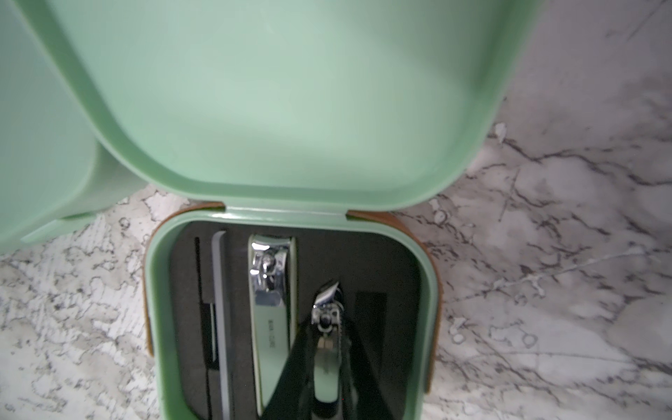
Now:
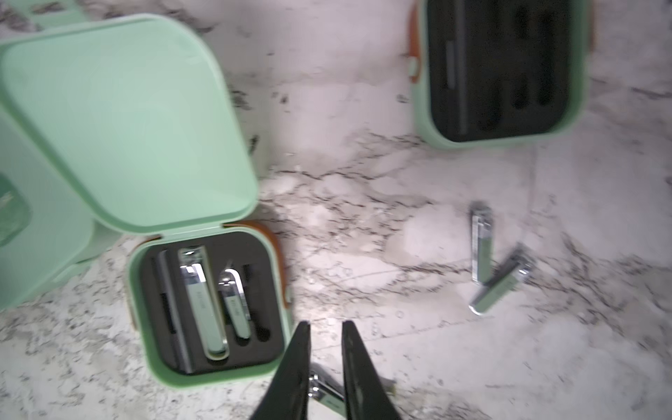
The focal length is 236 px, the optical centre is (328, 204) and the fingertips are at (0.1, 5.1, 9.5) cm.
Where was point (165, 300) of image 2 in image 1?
[207, 315]
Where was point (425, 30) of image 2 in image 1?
out of view
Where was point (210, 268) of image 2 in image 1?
[297, 282]
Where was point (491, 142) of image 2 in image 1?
out of view
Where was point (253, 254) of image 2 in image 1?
[388, 278]
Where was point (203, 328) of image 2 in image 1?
[264, 376]
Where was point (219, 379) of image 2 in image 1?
out of view
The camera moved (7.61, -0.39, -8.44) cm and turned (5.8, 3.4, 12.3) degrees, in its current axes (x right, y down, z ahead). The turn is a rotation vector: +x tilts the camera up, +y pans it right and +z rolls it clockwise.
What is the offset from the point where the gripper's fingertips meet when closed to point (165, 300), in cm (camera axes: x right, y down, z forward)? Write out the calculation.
In image 1: (207, 315)
Lens distortion: small
Corrected for the turn = (207, 315) rotated by (-5.8, -3.4, -12.3) degrees = (213, 377)
Shift in y = 377 - 300 = 77 px
Pixels from centre = 377 - 204 = 173 px
Depth = (focal length * move down - pixels from centre * move ahead) / shift = (236 * (-0.39) - 173 * (-8.44)) / 77 = (-92.04 - (-1460.12)) / 77 = 1368.08 / 77 = 17.8 cm
Right of the camera ≈ -12.3 cm
Down from the camera ≈ 6.8 cm
Offset = (right, down, depth) - fingertips = (-12.3, 6.8, 17.8) - (0.1, 5.1, 9.5) = (-12.4, 1.7, 8.3) cm
Between the fingers? no
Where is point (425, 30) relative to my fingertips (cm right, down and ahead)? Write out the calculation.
In image 1: out of view, so can't triangulate
Estimated depth ≈ 15.2 cm
Right of the camera ≈ 6.3 cm
Down from the camera ≈ -10.5 cm
Offset = (right, down, depth) - fingertips = (6.3, -10.5, 15.2) - (0.1, 5.1, 9.5) = (6.2, -15.6, 5.7) cm
Between the fingers? no
